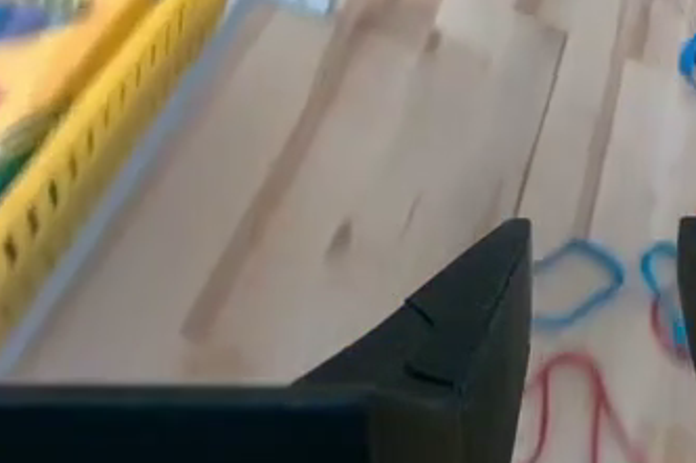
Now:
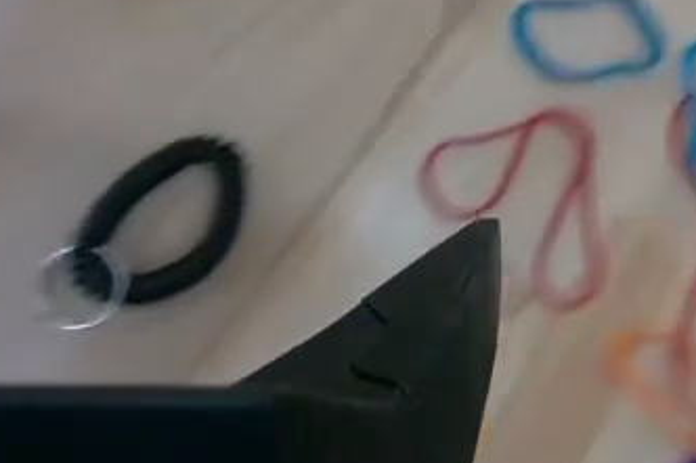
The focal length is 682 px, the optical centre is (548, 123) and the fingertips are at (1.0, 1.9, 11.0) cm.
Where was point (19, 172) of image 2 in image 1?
out of view
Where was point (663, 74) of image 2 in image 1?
[630, 288]
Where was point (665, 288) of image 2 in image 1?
out of view
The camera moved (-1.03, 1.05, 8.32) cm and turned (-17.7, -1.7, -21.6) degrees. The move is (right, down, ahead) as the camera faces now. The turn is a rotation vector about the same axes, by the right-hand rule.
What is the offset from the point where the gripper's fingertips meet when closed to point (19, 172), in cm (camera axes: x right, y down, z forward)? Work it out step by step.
In image 1: out of view, so can't triangulate
Estimated depth ≈ 20.3 cm
Right of the camera ≈ -16.0 cm
Down from the camera ≈ 1.5 cm
From the fingertips = (right, down, depth) - fingertips = (-16.0, 1.5, 20.3) - (1.0, 1.9, 11.0) = (-17.0, -0.4, 9.3) cm
Would closing now pinch that exact spot? no
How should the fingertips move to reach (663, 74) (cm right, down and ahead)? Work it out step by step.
In image 1: (630, 288)
Lens distortion: small
With the camera's turn undone = (630, 288) rotated by (17.7, 1.7, 21.6) degrees = (621, 101)
Shift in x = 621 - 663 = -42 px
Pixels from centre = 621 - 548 = 73 px
Depth = (focal length · move right - pixels from centre · move ahead) / shift = (682 · (-1.03) - 73 · 8.32) / (-42) = (-702.46 - 607.36) / (-42) = -1309.82 / (-42) = 31.2 cm
Right of the camera = (x - centre x) · depth / focal length = (663 - 548) · 31.2 / 682 = 5.3 cm
Down from the camera = (y - centre y) · depth / focal length = (74 - 123) · 31.2 / 682 = -2.2 cm
From the fingertips = (right, down, depth) - fingertips = (5.3, -2.2, 31.2) - (1.0, 1.9, 11.0) = (4.3, -4.1, 20.2) cm
Would closing now pinch that exact spot? no
